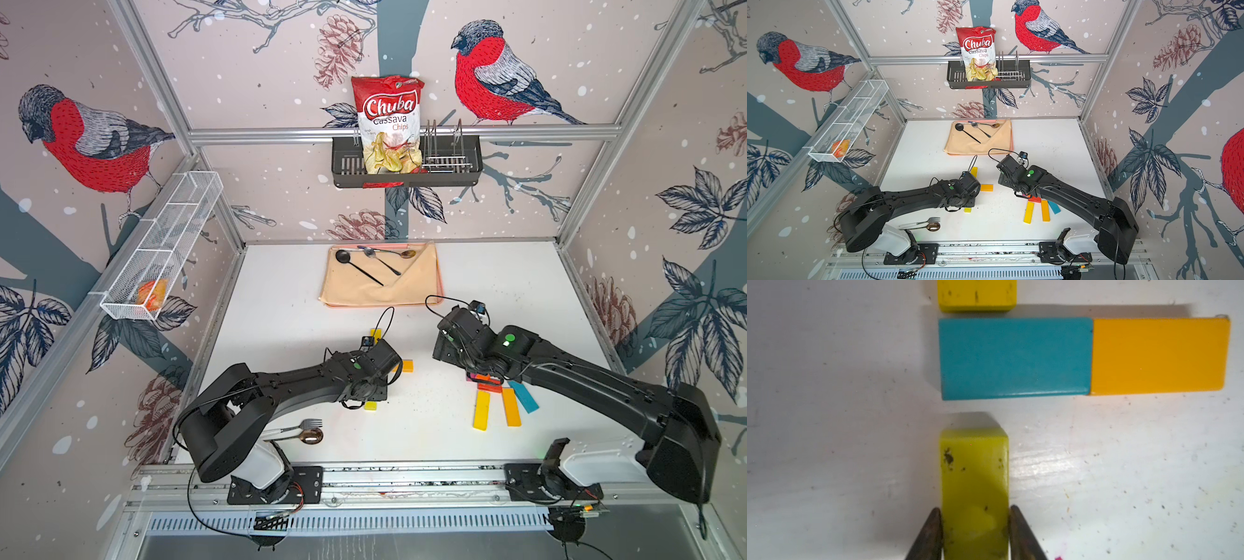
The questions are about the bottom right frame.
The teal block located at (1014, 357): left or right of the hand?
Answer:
Right.
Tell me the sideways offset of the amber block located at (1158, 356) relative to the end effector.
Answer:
7.5 cm to the right.
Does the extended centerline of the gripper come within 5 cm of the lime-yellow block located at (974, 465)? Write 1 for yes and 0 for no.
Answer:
1
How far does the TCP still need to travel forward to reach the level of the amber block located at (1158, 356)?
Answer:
2.1 cm.
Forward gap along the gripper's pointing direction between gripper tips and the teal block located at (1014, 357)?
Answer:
1.7 cm.
